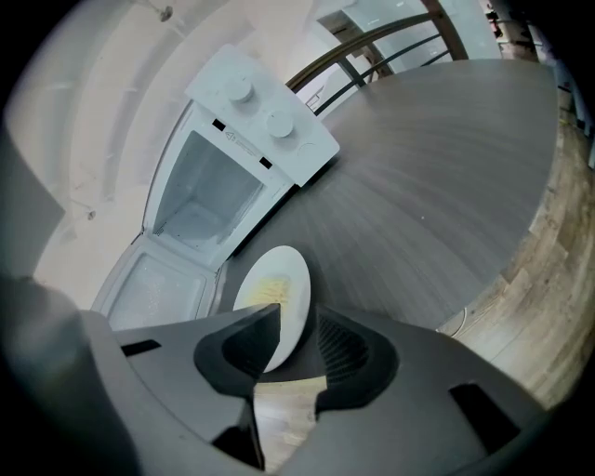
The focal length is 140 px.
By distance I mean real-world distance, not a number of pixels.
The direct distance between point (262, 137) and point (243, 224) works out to 7.4 inches.
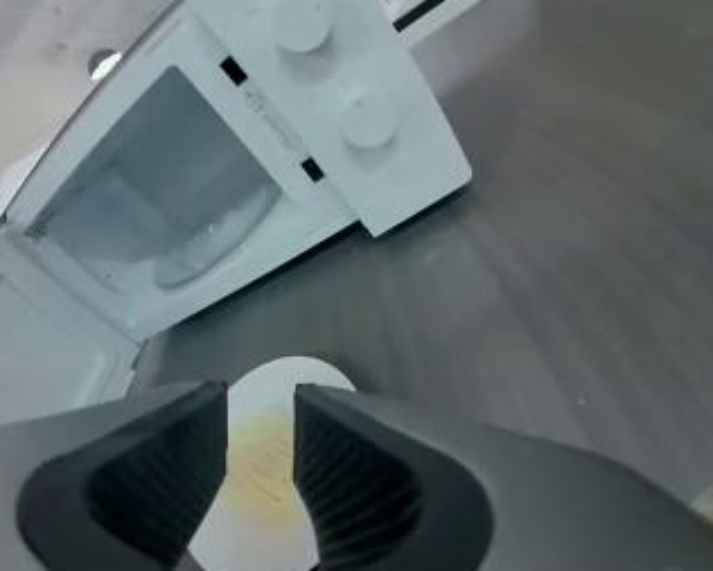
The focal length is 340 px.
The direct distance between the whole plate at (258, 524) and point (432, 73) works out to 23.9 inches.
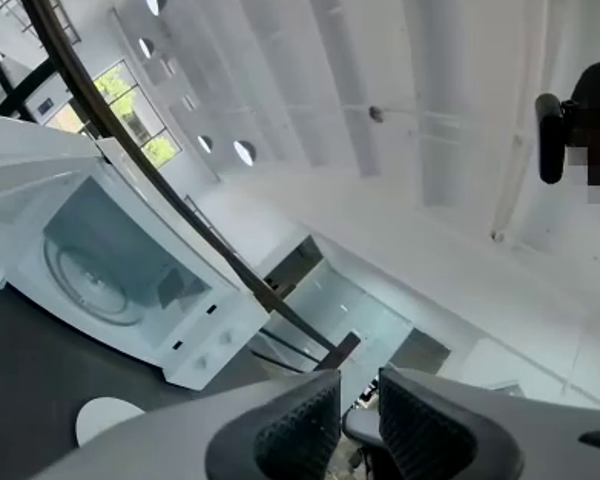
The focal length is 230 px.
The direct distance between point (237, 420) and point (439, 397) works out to 2.7 inches.
